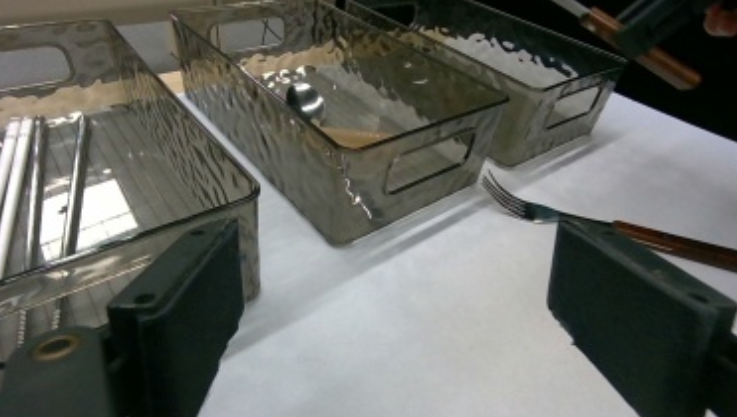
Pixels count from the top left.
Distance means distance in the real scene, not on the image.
The direct distance between the spot at pixel (438, 161) and the spot at pixel (283, 237) works out to 158 millimetres.
The spot at pixel (334, 322) sits 239 millimetres from the camera.
The spot at pixel (283, 237) has a depth from the camera of 285 millimetres.
Between the spot at pixel (469, 332) and the spot at pixel (503, 245), the object deeper in the scene is the spot at pixel (503, 245).
The depth offset of the spot at pixel (318, 64) relative to the spot at pixel (438, 161) is 121 millimetres.
The spot at pixel (724, 213) has a depth from the camera of 371 millimetres.
